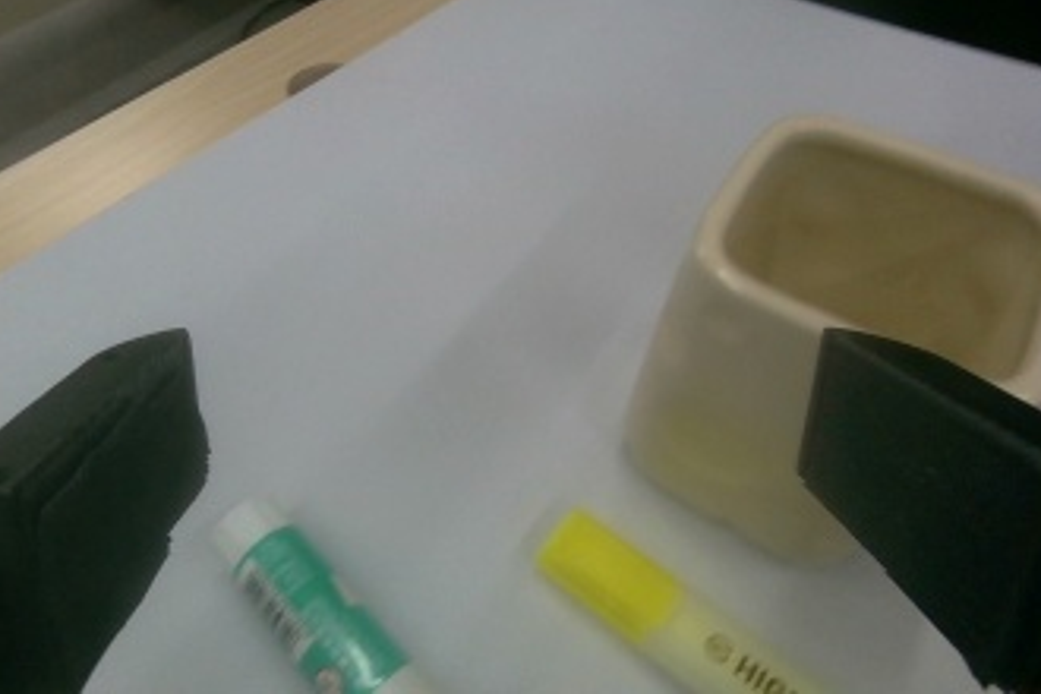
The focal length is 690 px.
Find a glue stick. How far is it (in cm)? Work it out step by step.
Position in the image: (345, 654)
Edge pixels: (284, 643), (346, 590)
Size in pixels = √((346 - 284)² + (643 - 590)²) = 82 px
Real size ≈ 2.3 cm
Depth = focal length · real size / size in pixels = 690 · 2.3 / 82 = 19.4 cm
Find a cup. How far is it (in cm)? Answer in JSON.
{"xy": [865, 235], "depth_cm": 21.1}
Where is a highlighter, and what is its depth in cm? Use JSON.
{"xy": [679, 632], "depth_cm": 20.0}
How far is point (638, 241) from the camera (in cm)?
31.7
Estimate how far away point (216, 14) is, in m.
1.703
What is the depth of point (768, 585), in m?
0.221
